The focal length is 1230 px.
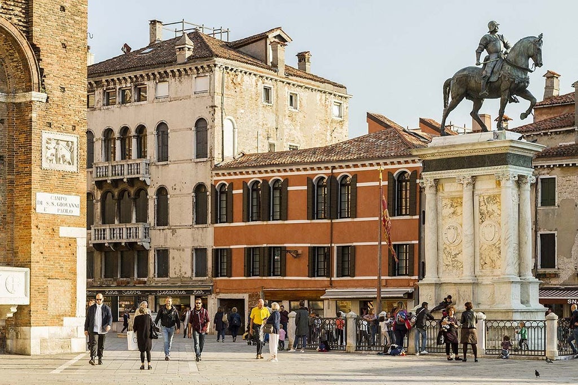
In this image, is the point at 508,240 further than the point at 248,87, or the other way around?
the point at 248,87

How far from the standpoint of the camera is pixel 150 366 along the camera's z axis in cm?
2528

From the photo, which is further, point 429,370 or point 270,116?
point 270,116

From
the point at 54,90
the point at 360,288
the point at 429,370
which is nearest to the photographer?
the point at 429,370

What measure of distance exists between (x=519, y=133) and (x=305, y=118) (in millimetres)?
11795

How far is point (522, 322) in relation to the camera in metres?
28.6

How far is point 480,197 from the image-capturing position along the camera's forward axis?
3095 cm

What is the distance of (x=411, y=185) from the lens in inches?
1930

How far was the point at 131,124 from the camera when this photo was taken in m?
56.5

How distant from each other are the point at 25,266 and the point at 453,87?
1197 centimetres

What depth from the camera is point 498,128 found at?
3397 centimetres

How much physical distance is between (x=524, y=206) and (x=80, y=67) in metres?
11.6

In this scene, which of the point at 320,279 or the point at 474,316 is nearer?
the point at 474,316

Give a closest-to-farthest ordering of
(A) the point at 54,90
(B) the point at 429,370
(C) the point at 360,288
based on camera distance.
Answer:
(B) the point at 429,370, (A) the point at 54,90, (C) the point at 360,288

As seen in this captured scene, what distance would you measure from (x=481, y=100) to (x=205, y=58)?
23.7 meters

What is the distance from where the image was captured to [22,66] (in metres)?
29.2

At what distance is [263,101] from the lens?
2237 inches

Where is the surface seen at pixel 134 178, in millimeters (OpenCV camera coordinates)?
(-7057, -643, 55906)

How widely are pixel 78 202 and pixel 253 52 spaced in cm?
2870

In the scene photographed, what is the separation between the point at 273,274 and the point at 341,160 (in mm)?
5877

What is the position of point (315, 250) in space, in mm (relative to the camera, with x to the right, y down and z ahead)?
(1127, 2444, 51594)

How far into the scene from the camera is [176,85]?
55156 mm

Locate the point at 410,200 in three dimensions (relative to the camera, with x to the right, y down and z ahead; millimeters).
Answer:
(4839, 316, 49062)
